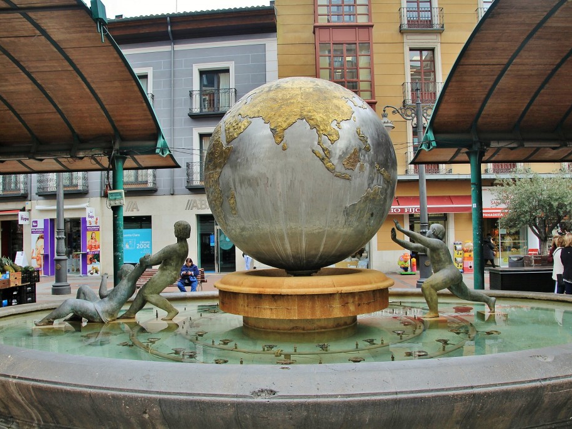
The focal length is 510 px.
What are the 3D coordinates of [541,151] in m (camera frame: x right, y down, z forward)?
(6.07, -1.51, 12.27)

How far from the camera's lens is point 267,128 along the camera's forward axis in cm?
522

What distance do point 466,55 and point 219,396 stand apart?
26.6 feet

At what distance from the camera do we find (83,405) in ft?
10.7

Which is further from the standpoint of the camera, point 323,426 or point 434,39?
point 434,39

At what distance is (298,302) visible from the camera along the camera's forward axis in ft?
16.7

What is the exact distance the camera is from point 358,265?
25011 millimetres

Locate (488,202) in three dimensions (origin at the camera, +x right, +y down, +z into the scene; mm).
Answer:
(10719, -630, 27284)

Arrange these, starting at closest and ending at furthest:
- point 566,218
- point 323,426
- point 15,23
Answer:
1. point 323,426
2. point 15,23
3. point 566,218

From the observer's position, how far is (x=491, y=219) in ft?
92.7

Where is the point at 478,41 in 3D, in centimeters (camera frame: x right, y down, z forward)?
(329, -296, 880)

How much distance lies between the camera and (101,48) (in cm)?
894

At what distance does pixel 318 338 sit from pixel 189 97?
22.8 meters

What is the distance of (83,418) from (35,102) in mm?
8562

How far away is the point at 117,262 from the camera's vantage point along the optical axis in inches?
435

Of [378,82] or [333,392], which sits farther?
[378,82]

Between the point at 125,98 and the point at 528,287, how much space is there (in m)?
10.1

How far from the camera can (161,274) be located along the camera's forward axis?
6310 mm

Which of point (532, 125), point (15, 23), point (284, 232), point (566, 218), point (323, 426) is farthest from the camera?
point (566, 218)

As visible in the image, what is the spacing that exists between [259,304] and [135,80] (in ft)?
21.0

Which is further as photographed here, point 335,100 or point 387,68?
point 387,68

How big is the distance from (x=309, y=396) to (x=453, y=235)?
978 inches

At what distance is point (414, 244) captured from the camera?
6574mm
